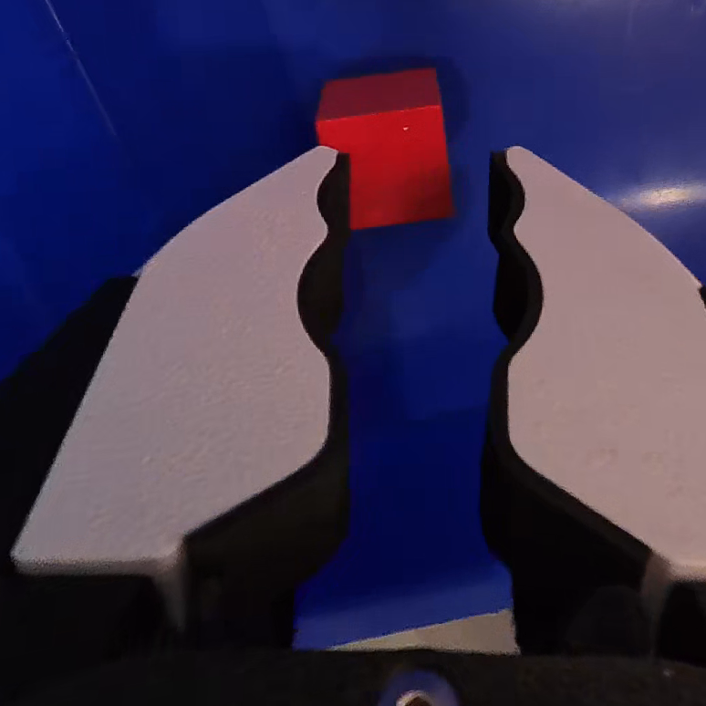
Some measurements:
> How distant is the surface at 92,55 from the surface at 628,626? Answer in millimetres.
About 150mm apart.
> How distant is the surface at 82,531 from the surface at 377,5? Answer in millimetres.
About 120mm apart.
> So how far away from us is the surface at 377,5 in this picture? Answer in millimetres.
The surface at 377,5 sits about 146mm away.
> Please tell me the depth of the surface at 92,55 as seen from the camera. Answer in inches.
Somewhere near 6.1in.
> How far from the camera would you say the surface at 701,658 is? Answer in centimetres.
6.3cm or so.
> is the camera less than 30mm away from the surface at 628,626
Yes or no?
No.
